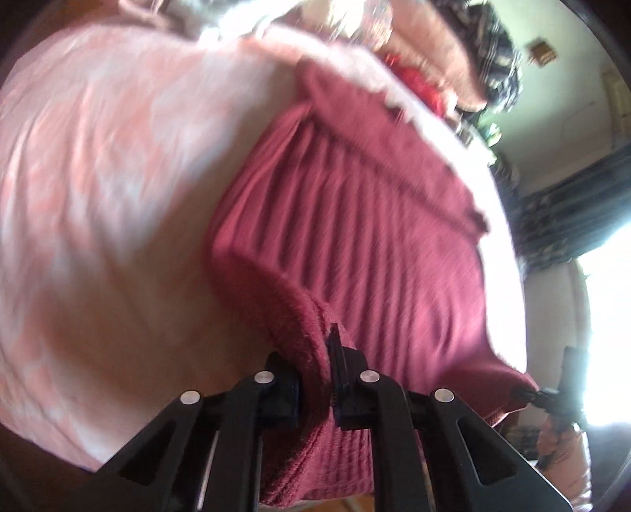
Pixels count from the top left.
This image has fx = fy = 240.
> What distance is there between pixel (x=428, y=152) and the dark red ribbed knit sweater at pixel (x=375, y=236)?
(A) 16.8 centimeters (B) 9.0 centimeters (C) 31.2 centimeters (D) 57.9 centimeters
(C)
> What's the depth to pixel (x=117, y=327)?
(A) 6.0 centimeters (B) 12.5 centimeters (C) 2.9 centimeters (D) 1.4 centimeters
(B)
> Estimate the distance between the camera and the dark red ribbed knit sweater at pixel (x=375, y=236).
(A) 17.1 centimeters (B) 26.3 centimeters
(B)
> Measure the straight-line distance from pixel (x=348, y=195) to pixel (x=152, y=226).
(A) 19.6 centimeters (B) 6.9 centimeters (C) 11.6 centimeters
(A)
> Between pixel (x=516, y=321) and pixel (x=255, y=348), how far is it?
(A) 79.7 centimeters (B) 41.1 centimeters (C) 21.2 centimeters
(A)
